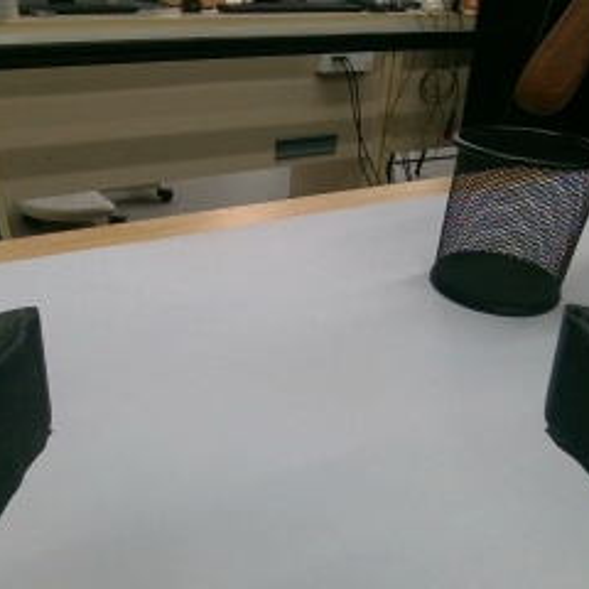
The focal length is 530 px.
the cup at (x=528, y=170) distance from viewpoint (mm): 288
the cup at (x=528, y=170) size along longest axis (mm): 122
